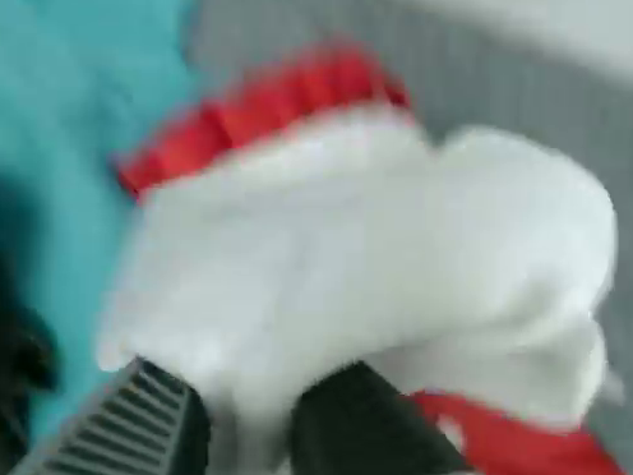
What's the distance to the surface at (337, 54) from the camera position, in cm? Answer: about 30.4 cm
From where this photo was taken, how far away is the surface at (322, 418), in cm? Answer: about 9.3 cm
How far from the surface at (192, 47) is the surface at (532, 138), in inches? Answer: about 7.5 in
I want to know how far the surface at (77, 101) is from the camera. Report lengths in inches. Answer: about 10.7 in
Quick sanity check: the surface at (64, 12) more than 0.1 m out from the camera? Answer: yep
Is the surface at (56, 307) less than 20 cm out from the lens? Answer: nope
